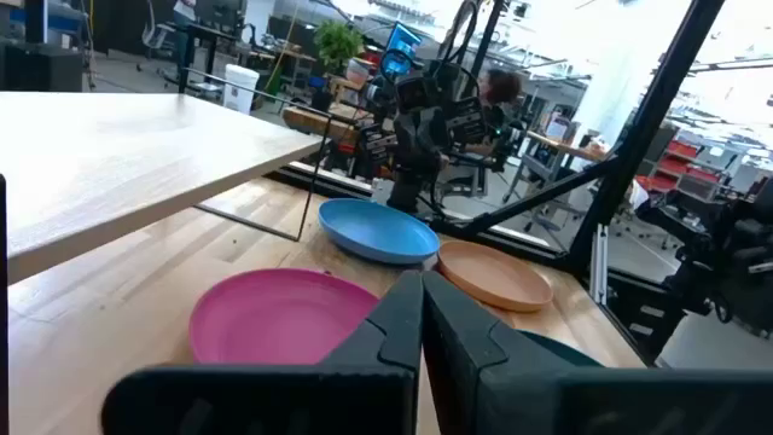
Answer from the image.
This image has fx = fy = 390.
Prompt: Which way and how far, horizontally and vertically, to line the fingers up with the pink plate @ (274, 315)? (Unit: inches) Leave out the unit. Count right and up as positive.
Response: (-4.9, -6.4)

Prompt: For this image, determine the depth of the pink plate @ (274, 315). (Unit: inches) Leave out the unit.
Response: 15.1

